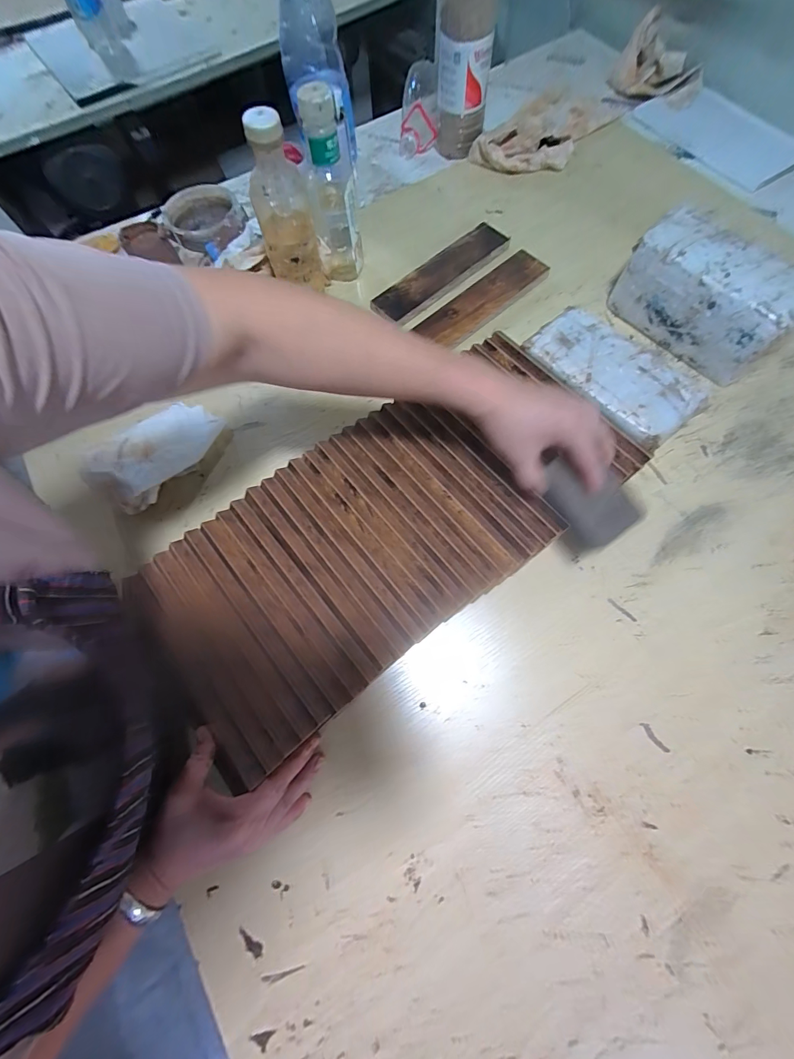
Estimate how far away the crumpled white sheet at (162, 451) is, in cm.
48.5
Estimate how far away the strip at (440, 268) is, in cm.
57.8
